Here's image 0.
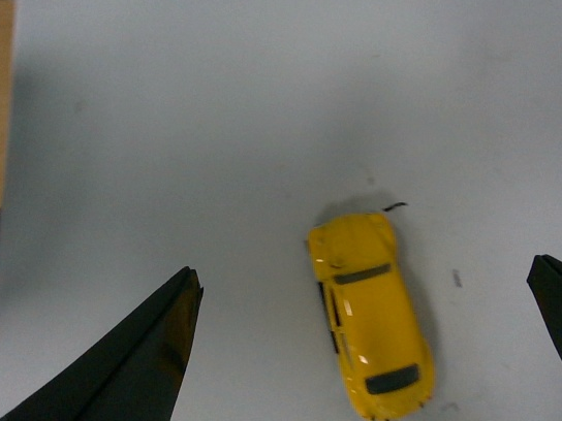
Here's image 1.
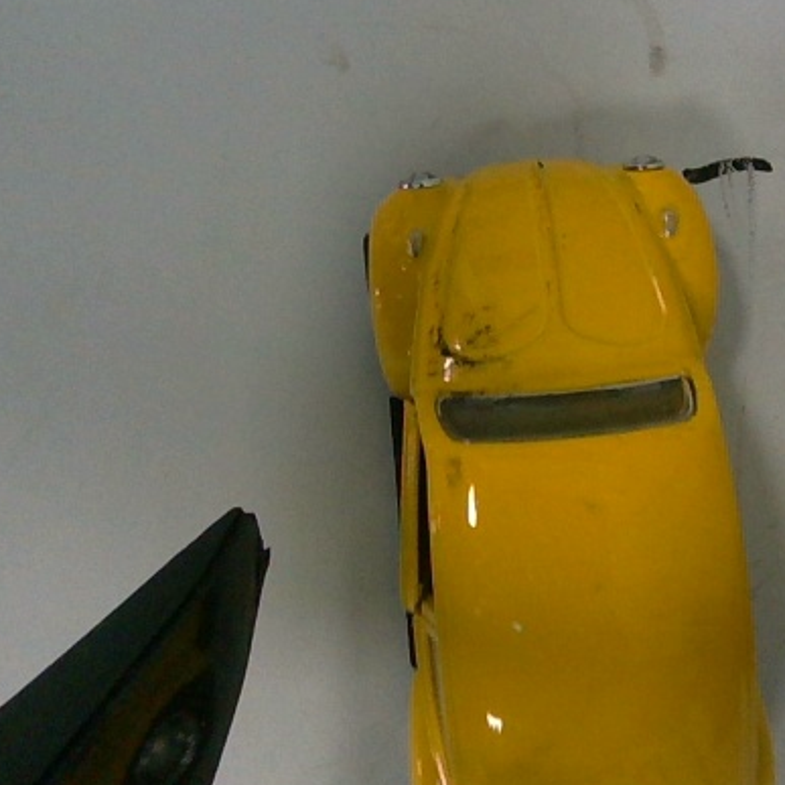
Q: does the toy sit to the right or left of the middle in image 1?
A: right
